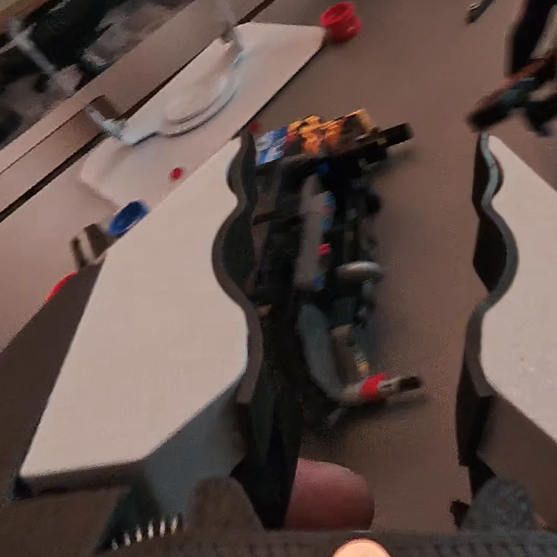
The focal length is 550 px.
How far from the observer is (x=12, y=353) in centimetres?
8.5

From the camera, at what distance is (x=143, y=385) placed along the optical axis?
78 mm

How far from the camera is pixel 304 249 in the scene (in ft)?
0.728

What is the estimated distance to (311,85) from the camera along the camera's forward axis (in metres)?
0.417

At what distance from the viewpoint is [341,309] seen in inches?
9.64

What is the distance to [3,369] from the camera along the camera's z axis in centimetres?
8.3

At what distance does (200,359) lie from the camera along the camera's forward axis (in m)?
0.080
